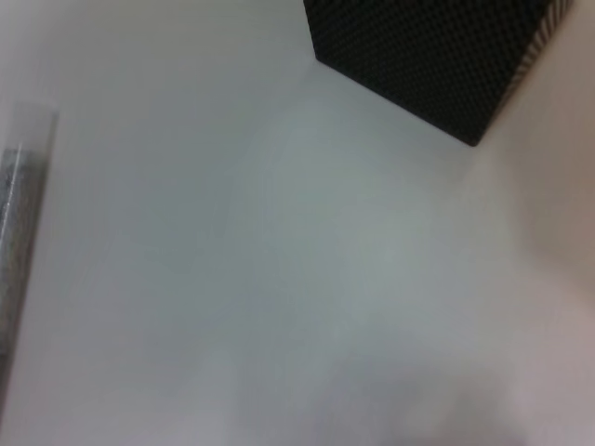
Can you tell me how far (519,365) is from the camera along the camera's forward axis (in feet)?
0.618

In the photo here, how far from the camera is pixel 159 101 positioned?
226mm

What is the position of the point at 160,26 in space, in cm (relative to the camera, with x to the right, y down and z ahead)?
(-5.9, -8.1, 23.3)

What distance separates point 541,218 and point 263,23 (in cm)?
13.0

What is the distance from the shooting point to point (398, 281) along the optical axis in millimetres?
200

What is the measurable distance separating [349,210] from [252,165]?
4.1 centimetres

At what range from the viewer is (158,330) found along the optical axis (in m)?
0.208

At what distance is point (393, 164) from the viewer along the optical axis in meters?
0.208

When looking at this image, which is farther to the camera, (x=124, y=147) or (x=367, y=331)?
(x=124, y=147)

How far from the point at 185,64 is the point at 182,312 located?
9.9cm

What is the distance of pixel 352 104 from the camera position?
0.215m

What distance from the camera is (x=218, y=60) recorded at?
0.226 metres

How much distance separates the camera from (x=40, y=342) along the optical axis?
0.213 metres

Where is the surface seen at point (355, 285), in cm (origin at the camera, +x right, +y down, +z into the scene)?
(1.9, 2.2, 20.1)

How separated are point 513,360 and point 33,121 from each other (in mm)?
205

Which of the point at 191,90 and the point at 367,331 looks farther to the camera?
the point at 191,90
